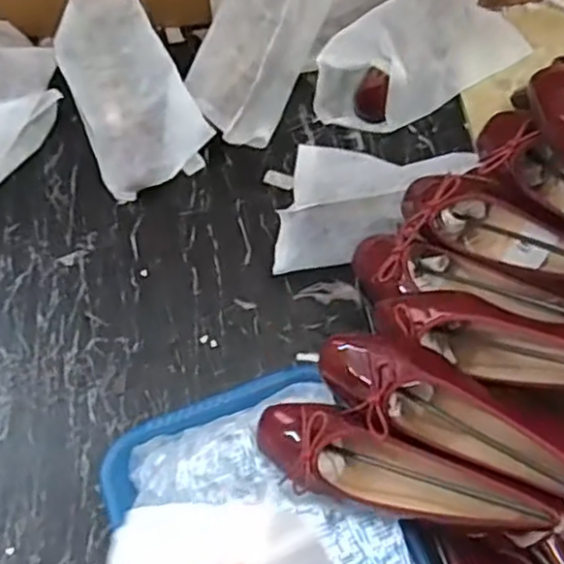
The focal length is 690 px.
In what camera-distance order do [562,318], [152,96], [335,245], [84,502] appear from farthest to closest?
[152,96], [335,245], [84,502], [562,318]

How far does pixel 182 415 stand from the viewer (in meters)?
0.658

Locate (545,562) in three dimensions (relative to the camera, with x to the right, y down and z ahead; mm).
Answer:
(214, 228, 543)

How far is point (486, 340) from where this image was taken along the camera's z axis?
571mm

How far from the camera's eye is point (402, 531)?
0.594 meters

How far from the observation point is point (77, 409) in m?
0.742

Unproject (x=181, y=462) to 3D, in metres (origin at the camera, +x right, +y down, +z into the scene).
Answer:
(-0.087, 0.158, 0.609)

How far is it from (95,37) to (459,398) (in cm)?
65.9

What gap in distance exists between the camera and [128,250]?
0.832m

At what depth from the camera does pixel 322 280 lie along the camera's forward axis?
0.806 meters

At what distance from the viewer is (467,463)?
54.8 cm

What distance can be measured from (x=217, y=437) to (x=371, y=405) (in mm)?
158

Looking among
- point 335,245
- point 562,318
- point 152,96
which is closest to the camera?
point 562,318

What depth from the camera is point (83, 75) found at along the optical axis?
0.894m

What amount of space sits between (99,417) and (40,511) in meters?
0.105

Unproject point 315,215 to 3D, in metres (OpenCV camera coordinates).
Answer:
(0.038, -0.074, 0.767)

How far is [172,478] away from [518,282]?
350mm

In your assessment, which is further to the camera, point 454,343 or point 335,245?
point 335,245

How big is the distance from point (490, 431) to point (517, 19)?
0.700 meters

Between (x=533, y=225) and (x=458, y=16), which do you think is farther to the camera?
(x=458, y=16)

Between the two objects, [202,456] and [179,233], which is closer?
[202,456]

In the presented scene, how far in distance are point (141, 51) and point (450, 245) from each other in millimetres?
486

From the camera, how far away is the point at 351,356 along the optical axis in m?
0.587
